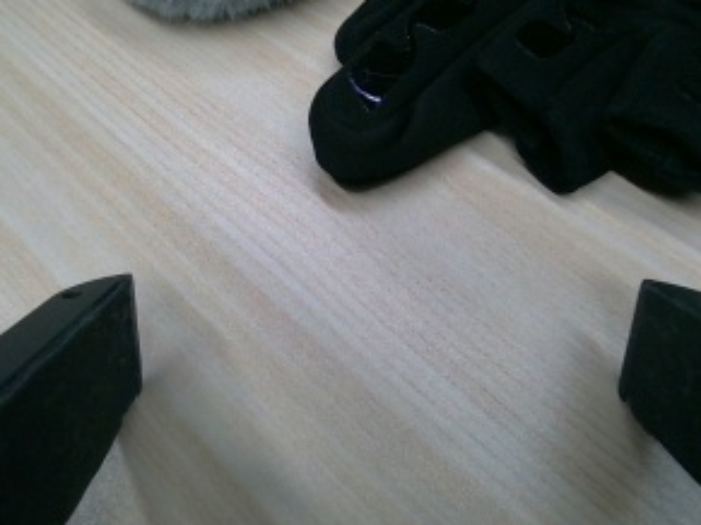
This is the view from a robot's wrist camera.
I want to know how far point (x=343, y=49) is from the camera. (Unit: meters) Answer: The distance between the lens and point (x=343, y=49) is 0.130 meters.
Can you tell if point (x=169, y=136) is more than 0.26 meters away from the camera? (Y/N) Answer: N
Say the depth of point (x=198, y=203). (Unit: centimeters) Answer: From where the picture was taken, point (x=198, y=203) is about 11.6 centimeters away.
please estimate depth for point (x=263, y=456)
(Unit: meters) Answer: The z-distance from the camera to point (x=263, y=456) is 0.093 meters.
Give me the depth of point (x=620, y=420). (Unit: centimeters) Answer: Point (x=620, y=420) lies at roughly 9.9 centimeters from the camera.
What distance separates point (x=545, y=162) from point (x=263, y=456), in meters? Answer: The straight-line distance between point (x=545, y=162) and point (x=263, y=456) is 0.087 meters.
